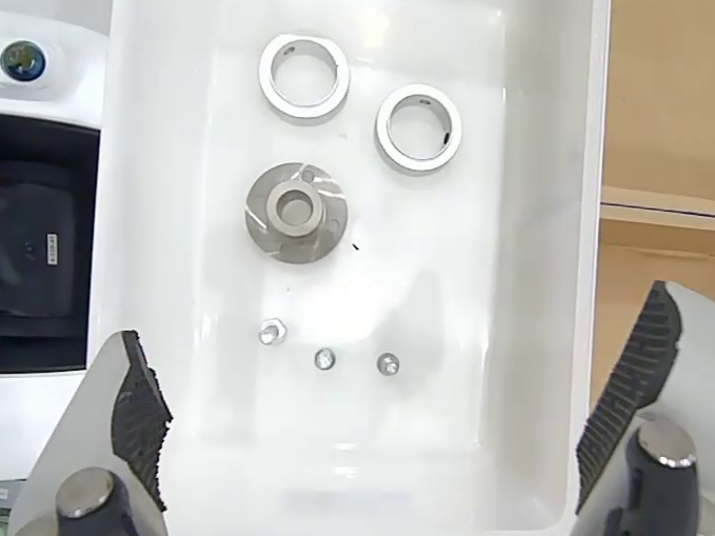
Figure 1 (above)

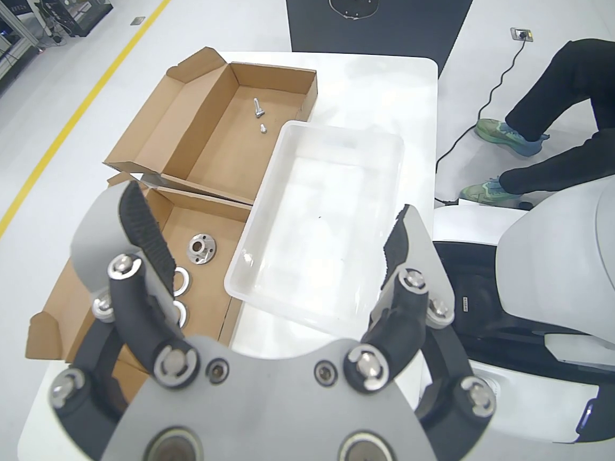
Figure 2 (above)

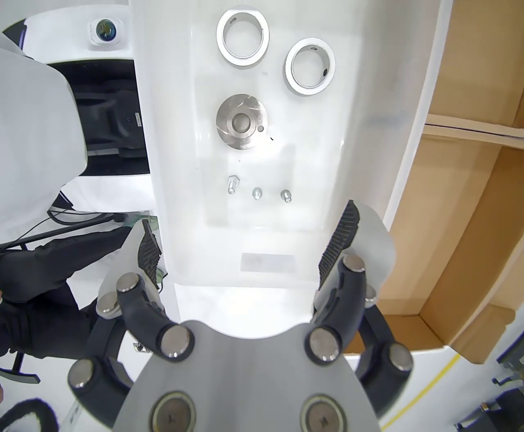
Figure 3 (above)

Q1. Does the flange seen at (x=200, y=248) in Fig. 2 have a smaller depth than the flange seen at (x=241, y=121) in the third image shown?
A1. No.

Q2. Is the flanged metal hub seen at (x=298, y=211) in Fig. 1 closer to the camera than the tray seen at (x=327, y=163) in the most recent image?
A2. No.

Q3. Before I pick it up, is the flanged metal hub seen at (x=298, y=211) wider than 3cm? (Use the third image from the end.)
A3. Yes.

